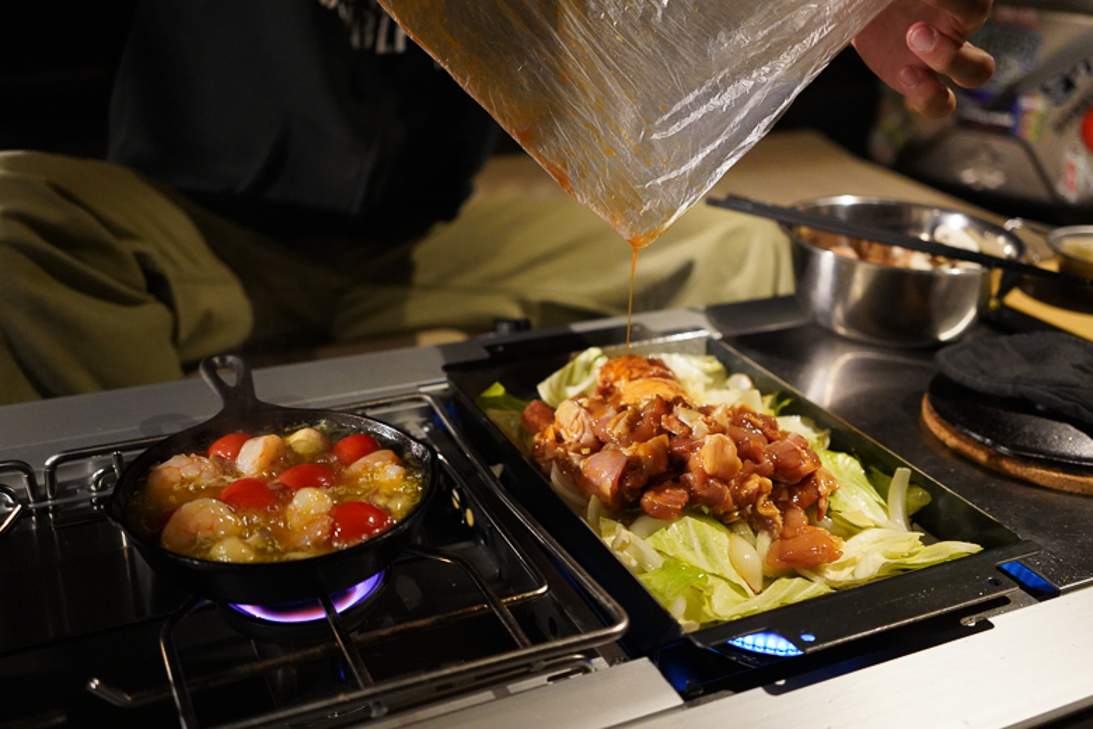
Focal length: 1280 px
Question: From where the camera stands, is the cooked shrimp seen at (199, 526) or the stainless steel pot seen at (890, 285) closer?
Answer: The cooked shrimp

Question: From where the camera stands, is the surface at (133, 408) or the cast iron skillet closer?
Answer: The cast iron skillet

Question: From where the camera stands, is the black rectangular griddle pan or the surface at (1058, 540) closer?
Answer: The black rectangular griddle pan

